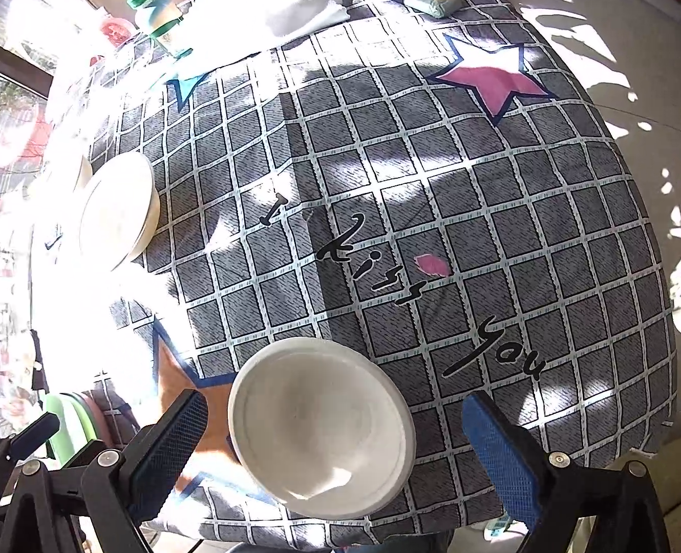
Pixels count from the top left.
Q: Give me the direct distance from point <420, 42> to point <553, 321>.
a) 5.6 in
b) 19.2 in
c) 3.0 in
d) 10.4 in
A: d
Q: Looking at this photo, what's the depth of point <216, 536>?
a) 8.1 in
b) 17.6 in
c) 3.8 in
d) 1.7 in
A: a
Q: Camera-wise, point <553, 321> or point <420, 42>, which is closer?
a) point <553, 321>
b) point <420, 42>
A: a
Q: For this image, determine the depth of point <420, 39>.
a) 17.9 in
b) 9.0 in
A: b
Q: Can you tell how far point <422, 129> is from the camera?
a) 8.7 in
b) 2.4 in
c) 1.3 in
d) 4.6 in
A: a
